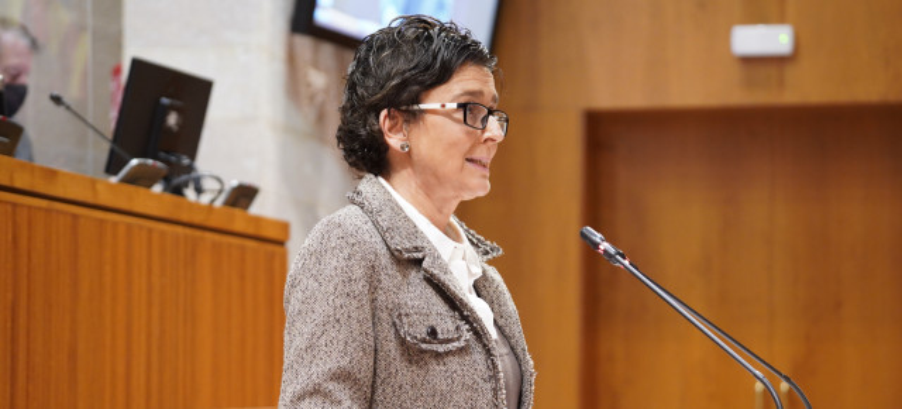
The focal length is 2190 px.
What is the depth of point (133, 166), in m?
5.473
